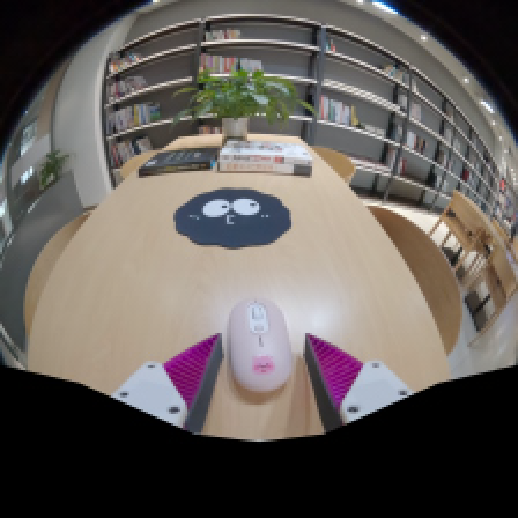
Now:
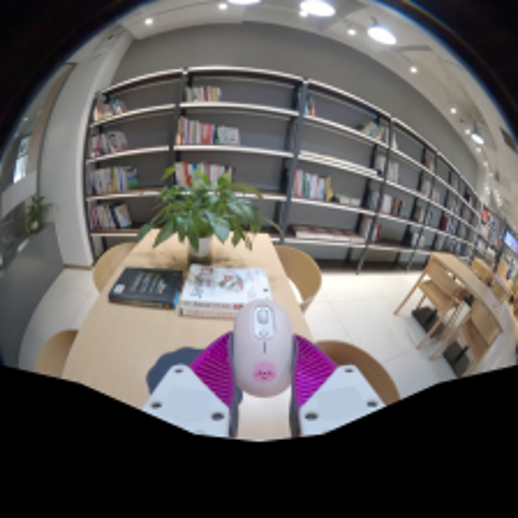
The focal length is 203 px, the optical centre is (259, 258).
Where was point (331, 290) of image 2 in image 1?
hidden
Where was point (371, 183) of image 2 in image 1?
[394, 118]
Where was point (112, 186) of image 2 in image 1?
[133, 121]
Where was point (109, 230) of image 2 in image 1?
hidden
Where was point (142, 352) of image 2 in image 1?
[173, 198]
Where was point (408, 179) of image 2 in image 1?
[430, 123]
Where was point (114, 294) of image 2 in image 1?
[146, 167]
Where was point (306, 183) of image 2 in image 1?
[331, 109]
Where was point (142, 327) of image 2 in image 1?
[175, 183]
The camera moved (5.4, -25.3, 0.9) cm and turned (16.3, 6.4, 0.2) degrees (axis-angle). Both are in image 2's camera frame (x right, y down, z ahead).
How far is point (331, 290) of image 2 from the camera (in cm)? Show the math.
In image 1: hidden, so can't triangulate
Depth ~ 212.1 cm
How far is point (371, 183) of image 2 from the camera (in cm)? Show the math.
In image 1: (394, 118)
Lens distortion: too large to triangulate
Depth ~ 214.9 cm
